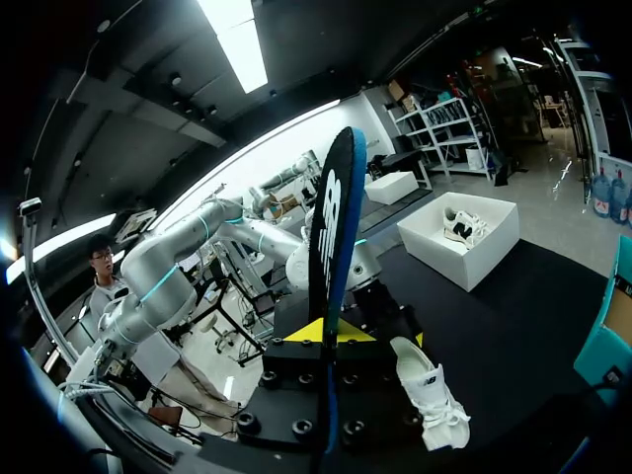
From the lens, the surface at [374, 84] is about 3936 millimeters away.
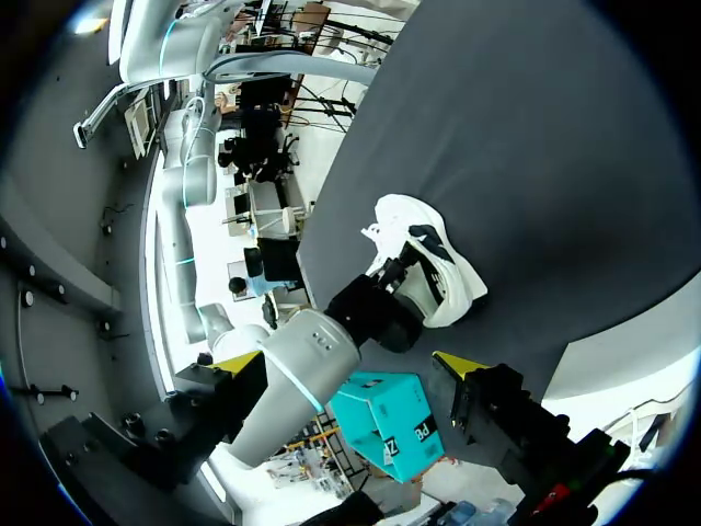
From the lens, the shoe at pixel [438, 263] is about 343 millimeters away.
